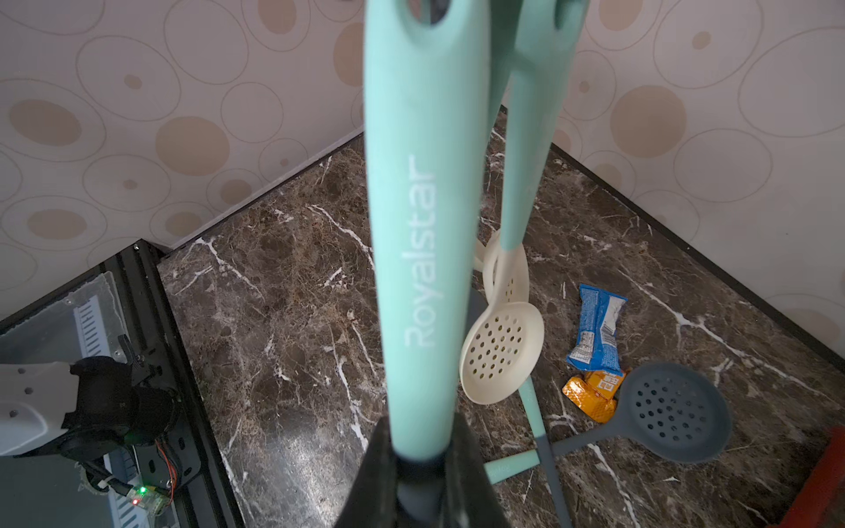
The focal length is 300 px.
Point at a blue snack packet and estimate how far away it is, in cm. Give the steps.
Position in the image: (594, 354)
Opposite edges: (594, 370), (608, 292)
Apparent size = √((608 - 594)² + (370 - 292)²) = 79 px
Actual size ≈ 10.9 cm
Distance from the camera = focal length × actual size / apparent size = 300 × 10.9 / 79 = 41.4 cm
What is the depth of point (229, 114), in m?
0.506
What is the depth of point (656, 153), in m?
0.464
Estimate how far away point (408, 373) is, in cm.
6.4
